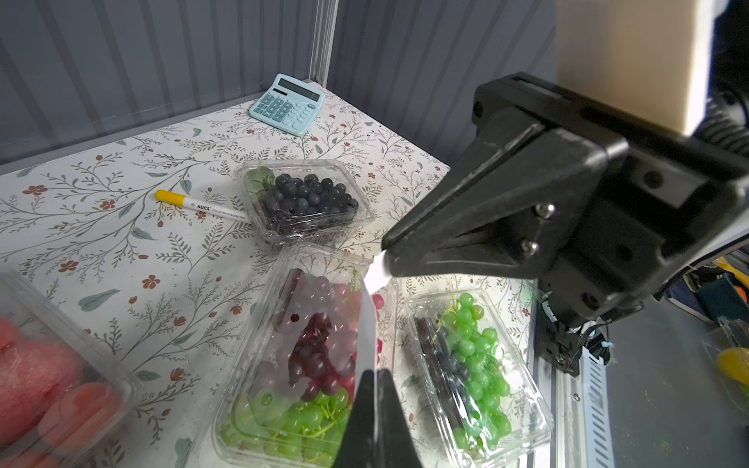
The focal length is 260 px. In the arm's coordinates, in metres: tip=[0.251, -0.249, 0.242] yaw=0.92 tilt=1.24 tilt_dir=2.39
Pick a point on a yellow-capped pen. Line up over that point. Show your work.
Yellow-capped pen: at (167, 197)
Spot straight below the gripper: (314, 448)
Error right in the picture ≈ -0.242 m
Error up in the picture ≈ 0.260 m
Picture right, in the arm's axes = (cos(yaw), sin(yaw)) = (cos(0.92), sin(0.92)) = (0.606, 0.796)
Picture up, in the arm's axes = (-sin(yaw), cos(yaw)) = (-0.796, 0.606)
Move = error right · picture right + error up · picture up = -0.242 · (0.606, 0.796) + 0.260 · (-0.796, 0.606) = (-0.354, -0.035) m
Goal = tip + move = (0.251, -0.249) + (-0.354, -0.035) = (-0.103, -0.284) m
Length of the move = √((-0.354)² + (-0.035)²) = 0.356 m
Lined up already (within 0.02 m)? 0.356 ≥ 0.02, so no
